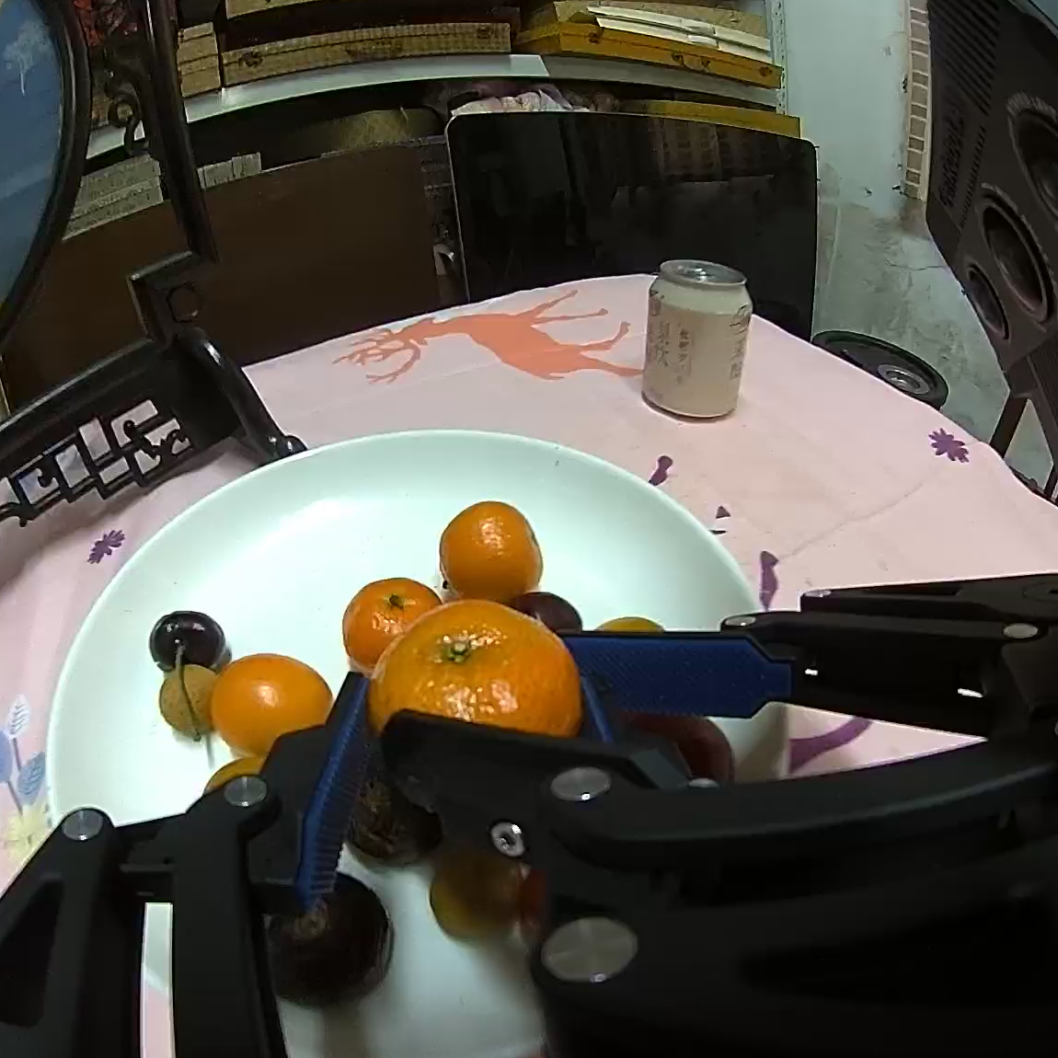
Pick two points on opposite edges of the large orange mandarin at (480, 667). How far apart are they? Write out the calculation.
Real size ≈ 4.0 cm
Edge pixels: (377, 665), (576, 669)
Size in pixels = √((576 - 377)² + (669 - 665)²) = 199 px
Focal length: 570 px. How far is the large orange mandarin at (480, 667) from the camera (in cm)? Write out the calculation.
Distance from the camera = focal length · real size / size in pixels = 570 · 4.0 / 199 = 11.5 cm
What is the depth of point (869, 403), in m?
0.330
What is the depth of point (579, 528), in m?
0.242
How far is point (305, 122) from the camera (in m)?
0.800
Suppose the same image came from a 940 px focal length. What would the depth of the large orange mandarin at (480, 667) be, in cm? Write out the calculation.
Distance from the camera = focal length · real size / size in pixels = 940 · 4.0 / 199 = 18.9 cm
